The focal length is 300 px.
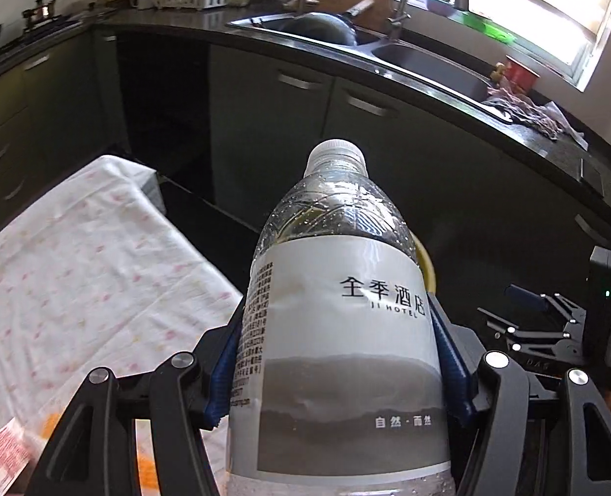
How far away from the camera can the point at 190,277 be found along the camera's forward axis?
30.0 cm

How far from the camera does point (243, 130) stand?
0.849 meters

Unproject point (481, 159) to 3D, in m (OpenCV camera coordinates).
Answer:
(0.371, -0.185, 0.546)

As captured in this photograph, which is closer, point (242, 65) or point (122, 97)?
point (242, 65)

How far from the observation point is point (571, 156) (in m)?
0.517

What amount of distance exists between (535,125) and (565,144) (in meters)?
0.129

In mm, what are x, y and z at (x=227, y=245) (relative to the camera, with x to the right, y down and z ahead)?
(-303, -7, 1153)

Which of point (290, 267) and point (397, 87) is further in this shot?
point (397, 87)

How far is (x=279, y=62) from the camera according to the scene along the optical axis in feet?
2.081

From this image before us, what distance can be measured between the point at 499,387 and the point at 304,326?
0.177 feet

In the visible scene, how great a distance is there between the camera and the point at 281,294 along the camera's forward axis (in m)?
0.083

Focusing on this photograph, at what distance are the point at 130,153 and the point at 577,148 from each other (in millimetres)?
1895

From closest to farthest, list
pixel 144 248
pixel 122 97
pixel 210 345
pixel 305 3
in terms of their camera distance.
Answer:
pixel 210 345 → pixel 144 248 → pixel 305 3 → pixel 122 97

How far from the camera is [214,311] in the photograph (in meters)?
0.283

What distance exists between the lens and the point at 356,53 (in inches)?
23.66

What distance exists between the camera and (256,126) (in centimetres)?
81.6

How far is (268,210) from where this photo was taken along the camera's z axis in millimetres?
1052

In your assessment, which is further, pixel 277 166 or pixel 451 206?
pixel 277 166

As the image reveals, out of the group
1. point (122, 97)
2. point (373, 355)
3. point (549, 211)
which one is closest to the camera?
point (373, 355)

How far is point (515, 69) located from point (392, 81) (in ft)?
1.792

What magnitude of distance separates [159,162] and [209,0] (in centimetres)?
74.4

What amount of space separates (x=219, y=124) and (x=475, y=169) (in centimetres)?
75.4

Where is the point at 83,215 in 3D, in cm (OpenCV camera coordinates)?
(-29.0, -3.6, 31.5)
